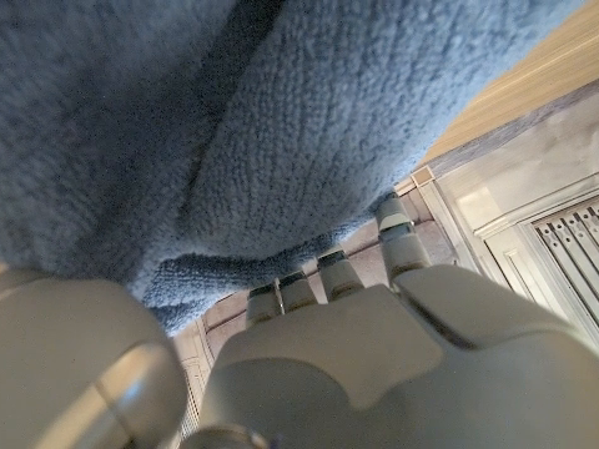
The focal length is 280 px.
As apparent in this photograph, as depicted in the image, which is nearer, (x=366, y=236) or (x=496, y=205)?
(x=496, y=205)

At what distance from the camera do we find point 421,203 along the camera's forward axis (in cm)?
47.7

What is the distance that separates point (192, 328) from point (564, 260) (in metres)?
0.689

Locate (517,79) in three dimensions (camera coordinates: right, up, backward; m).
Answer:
(0.187, 0.116, -0.276)

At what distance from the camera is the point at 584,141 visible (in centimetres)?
40.5

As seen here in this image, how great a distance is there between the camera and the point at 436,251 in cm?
46.7

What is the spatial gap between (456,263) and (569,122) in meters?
0.209

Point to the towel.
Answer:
[240,137]

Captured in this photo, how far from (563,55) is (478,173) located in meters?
0.196

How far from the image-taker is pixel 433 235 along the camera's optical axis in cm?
46.9

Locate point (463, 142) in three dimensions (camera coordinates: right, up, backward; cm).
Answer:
(23.0, 10.7, -43.8)

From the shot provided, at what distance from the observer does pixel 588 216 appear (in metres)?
0.401

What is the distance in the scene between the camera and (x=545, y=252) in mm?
417

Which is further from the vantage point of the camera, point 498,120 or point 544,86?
point 498,120

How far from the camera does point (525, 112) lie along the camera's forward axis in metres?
0.416

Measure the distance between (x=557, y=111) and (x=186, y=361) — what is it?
32.07 inches

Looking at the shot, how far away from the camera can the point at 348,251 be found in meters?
0.516
